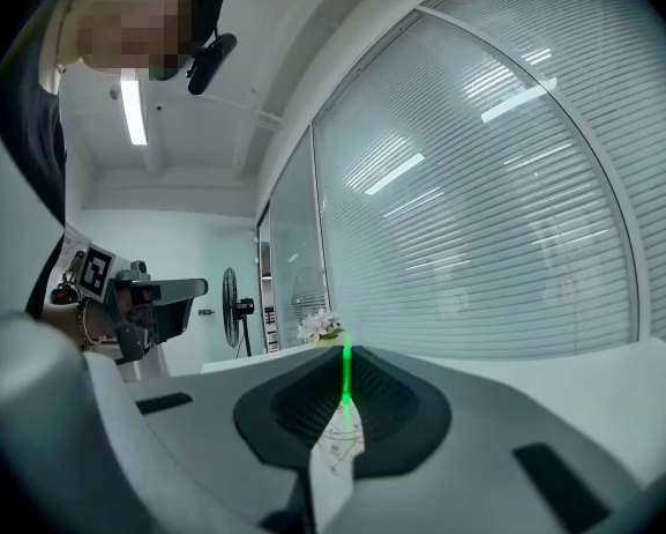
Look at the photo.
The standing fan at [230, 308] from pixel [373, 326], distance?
134.8 cm
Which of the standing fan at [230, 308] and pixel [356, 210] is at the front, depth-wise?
pixel [356, 210]
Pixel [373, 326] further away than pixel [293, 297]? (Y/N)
N
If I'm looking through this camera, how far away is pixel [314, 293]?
104.6 cm
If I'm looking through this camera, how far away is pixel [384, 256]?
63.2 cm
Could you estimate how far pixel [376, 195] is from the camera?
65.9 cm
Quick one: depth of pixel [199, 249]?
220.3 cm
